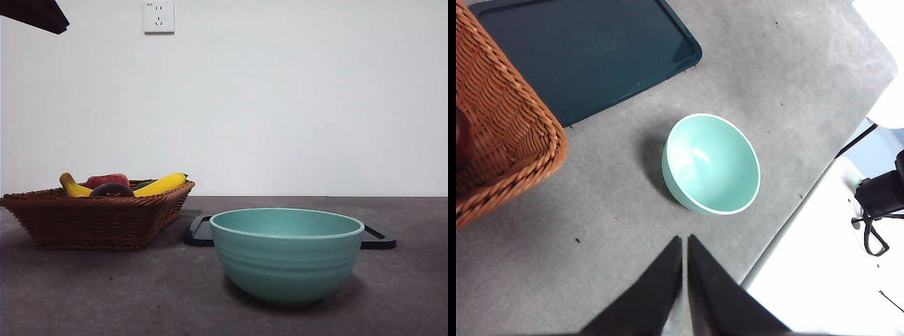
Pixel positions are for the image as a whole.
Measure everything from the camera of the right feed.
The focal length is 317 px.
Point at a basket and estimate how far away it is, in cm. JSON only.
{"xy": [505, 140], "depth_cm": 29.7}
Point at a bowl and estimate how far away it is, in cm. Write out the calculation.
Location: (711, 164)
Edges: (661, 164), (759, 164)
Size in the image = 759 - 661 = 98 px
Actual size ~ 11.6 cm
Distance = focal length * actual size / size in the image = 317 * 11.6 / 98 = 37.5 cm
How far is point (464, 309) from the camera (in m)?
0.248
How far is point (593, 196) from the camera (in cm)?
33.0
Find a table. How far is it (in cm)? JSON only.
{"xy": [597, 232], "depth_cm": 31.8}
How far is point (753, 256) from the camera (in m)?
0.395
